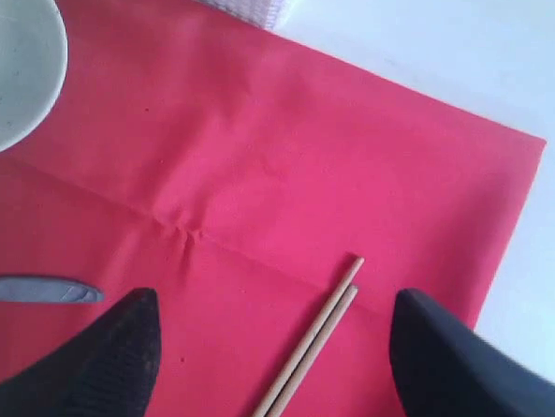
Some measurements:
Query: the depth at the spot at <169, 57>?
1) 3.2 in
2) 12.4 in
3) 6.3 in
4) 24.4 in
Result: 2)
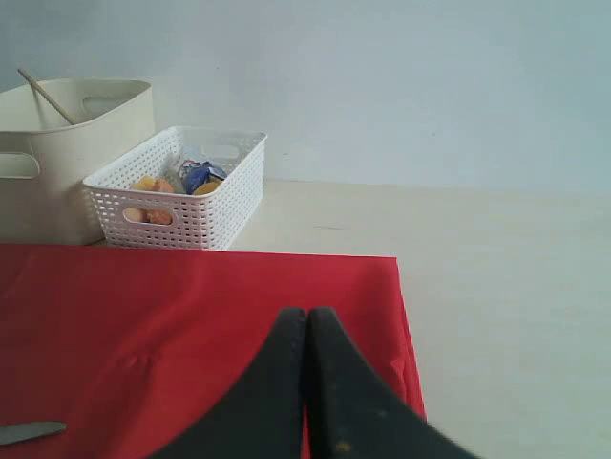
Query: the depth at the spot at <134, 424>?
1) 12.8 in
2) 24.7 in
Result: 1)
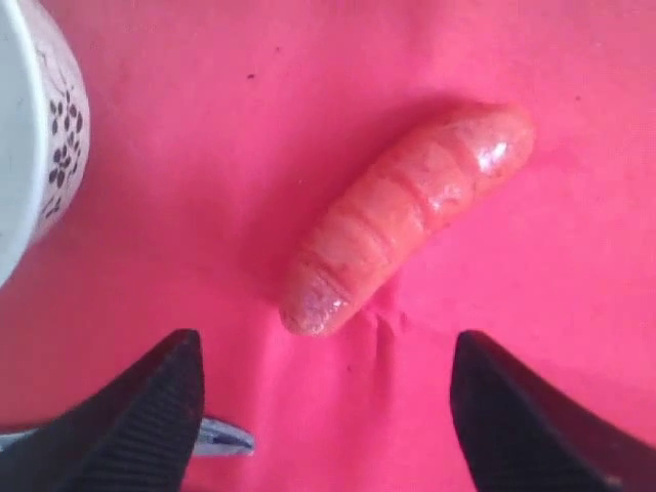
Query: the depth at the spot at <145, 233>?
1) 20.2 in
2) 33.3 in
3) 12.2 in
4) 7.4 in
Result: 4)
